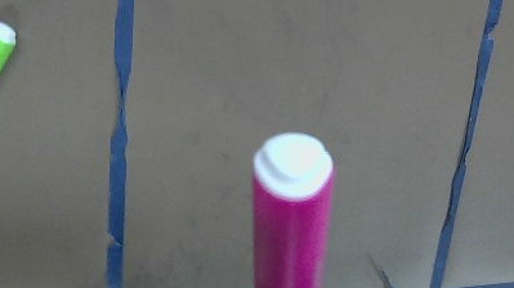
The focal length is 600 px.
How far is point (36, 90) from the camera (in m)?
0.33
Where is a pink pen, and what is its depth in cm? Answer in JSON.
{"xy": [294, 163], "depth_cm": 10.8}
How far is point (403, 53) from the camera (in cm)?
38.1
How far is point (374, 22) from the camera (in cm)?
36.9
